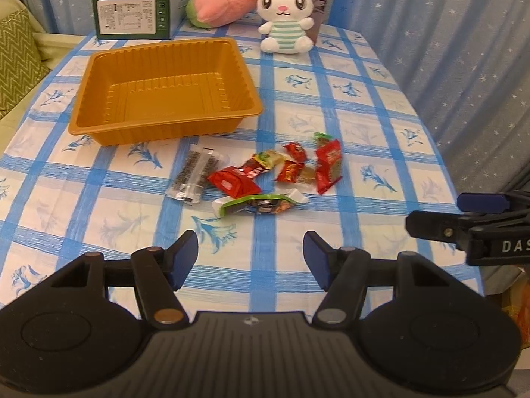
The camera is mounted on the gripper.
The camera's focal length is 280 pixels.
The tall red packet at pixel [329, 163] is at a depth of 35.3 centimeters.
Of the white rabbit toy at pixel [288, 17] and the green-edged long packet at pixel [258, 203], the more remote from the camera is the white rabbit toy.
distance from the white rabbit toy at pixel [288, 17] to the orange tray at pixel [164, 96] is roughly 31.3 centimeters
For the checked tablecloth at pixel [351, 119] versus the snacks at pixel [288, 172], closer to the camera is the snacks.
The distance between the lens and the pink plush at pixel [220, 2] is 57.0 centimeters.
